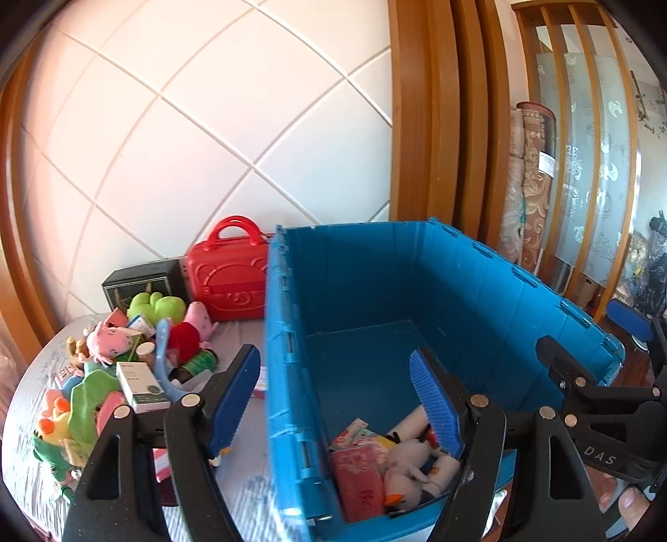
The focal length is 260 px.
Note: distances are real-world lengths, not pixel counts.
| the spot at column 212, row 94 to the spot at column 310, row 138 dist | 34.5 centimetres |
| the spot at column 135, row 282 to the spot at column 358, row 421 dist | 70.9 centimetres |
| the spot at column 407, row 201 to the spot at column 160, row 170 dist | 77.4 centimetres |
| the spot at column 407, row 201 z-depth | 75.3 centimetres |
